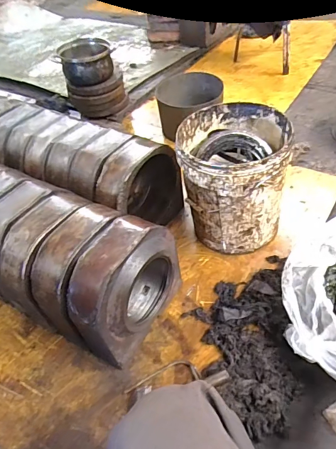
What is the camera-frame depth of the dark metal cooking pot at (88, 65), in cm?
166.3
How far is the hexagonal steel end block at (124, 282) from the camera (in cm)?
87.5
